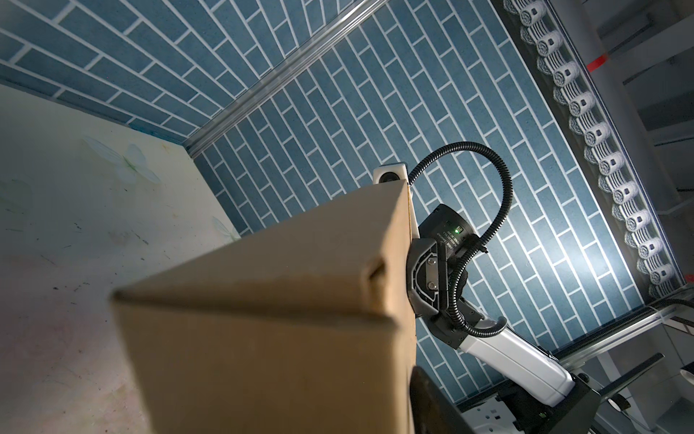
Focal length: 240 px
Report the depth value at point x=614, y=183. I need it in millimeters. 617 millimeters.
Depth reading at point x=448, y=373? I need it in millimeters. 731 millimeters.
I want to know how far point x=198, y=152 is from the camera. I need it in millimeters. 703 millimeters.
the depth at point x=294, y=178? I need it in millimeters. 697 millimeters.
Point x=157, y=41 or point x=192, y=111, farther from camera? Point x=192, y=111.
